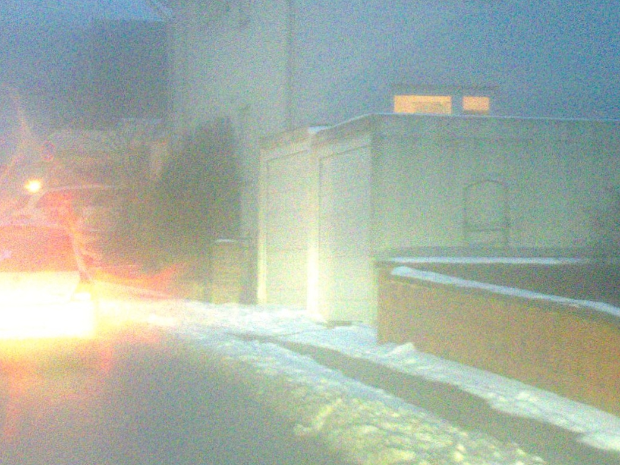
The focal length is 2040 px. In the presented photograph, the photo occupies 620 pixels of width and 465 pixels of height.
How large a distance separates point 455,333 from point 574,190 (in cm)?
615

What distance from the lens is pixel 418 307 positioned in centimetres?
1969

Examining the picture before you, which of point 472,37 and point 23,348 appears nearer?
point 23,348

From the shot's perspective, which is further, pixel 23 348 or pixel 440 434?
pixel 23 348

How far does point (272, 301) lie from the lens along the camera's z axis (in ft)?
93.8

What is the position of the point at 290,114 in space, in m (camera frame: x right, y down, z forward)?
(-0.31, -1.89, 32.87)

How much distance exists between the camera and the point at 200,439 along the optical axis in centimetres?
1340

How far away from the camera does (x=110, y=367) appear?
1871cm

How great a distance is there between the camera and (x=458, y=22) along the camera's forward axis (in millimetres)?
31984

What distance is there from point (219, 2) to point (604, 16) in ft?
31.1

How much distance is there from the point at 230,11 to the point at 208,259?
7238 mm

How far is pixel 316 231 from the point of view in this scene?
88.0 ft

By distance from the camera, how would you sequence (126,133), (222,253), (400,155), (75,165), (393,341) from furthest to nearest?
(126,133) → (75,165) → (222,253) → (400,155) → (393,341)

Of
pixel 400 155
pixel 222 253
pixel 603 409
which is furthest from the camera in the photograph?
pixel 222 253

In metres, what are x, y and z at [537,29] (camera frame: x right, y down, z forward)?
(3.58, -3.17, 32.23)

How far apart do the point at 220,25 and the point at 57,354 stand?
21.0 m

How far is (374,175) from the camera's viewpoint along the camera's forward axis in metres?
24.1

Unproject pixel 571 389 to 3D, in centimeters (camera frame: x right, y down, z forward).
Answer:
(186, 111, 1454)

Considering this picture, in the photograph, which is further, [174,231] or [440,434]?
[174,231]

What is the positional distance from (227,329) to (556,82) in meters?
10.5

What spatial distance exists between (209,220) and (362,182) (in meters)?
7.19

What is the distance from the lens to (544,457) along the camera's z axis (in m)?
11.5

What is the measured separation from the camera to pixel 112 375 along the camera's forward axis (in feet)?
61.4
